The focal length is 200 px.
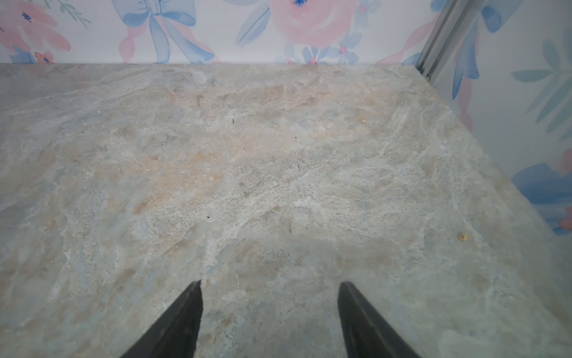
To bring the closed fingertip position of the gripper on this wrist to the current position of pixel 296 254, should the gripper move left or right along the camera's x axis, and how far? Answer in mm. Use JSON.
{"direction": "right", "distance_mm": 23}

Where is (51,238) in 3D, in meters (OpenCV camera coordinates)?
(-0.197, 0.050, 0.180)

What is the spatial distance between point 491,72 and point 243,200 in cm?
40.3

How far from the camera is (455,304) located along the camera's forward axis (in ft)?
0.48

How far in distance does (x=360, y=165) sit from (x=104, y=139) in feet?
1.03

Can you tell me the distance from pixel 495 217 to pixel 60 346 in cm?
36.5

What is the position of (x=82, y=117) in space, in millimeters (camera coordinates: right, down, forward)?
(-265, -82, 283)

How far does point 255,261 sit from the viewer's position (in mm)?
167

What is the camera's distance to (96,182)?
0.21 meters

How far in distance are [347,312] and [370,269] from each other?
87 mm

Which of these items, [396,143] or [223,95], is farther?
[223,95]

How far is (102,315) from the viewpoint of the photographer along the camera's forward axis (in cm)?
14.5

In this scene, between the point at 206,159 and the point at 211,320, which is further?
the point at 206,159

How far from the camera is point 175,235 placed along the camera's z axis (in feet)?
0.59

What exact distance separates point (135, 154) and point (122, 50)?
0.989 feet

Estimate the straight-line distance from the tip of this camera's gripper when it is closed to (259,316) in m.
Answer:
0.07

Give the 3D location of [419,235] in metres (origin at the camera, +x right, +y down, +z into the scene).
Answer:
(0.133, 0.047, 0.179)

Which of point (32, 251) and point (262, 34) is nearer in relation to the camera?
point (32, 251)

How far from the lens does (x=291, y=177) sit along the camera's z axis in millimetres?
218

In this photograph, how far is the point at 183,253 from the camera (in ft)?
0.56

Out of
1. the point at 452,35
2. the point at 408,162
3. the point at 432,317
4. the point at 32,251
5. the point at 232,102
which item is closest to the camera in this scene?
the point at 432,317

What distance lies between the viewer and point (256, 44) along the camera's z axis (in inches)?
15.30

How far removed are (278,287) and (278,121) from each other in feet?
0.64

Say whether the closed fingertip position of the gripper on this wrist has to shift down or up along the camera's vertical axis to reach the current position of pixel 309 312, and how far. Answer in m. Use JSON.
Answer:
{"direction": "down", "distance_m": 0.040}

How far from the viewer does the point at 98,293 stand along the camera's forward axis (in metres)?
0.15

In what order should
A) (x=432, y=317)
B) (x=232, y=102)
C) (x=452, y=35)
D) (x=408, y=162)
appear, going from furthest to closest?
(x=452, y=35)
(x=232, y=102)
(x=408, y=162)
(x=432, y=317)

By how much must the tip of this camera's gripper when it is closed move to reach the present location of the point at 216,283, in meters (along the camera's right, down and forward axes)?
(-0.042, 0.026, 0.063)
